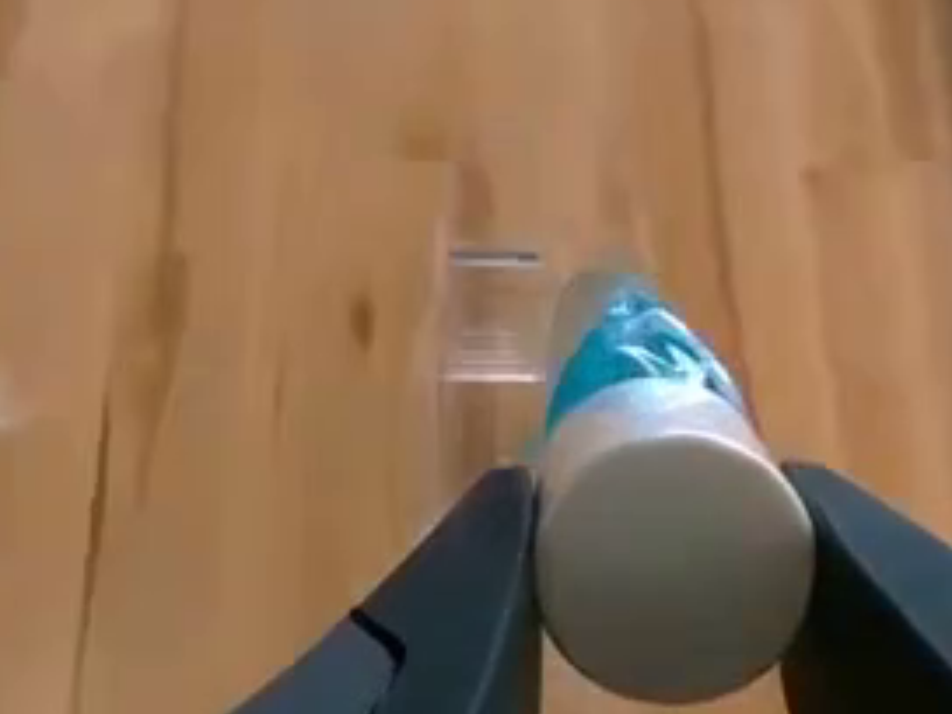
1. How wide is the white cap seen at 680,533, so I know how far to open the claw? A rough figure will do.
about 22 millimeters
